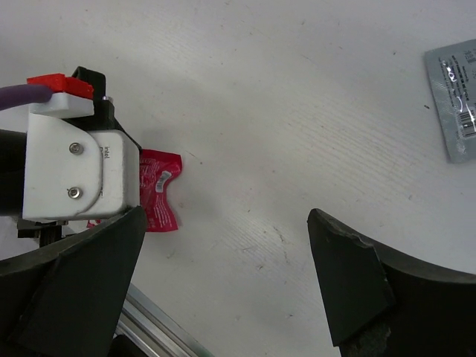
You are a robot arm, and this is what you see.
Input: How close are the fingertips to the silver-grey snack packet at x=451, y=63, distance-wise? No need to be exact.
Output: 22cm.
